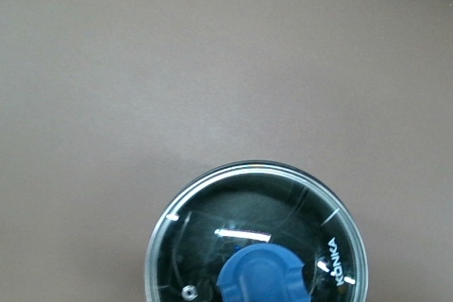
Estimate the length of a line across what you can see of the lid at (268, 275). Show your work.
Actual size ≈ 17.1 cm
Opposite edges: (145, 275), (366, 275)
Apparent size = 366 − 145 = 221 px
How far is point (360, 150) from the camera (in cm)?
36.6
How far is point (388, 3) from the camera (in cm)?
36.5
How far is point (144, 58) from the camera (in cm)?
36.3
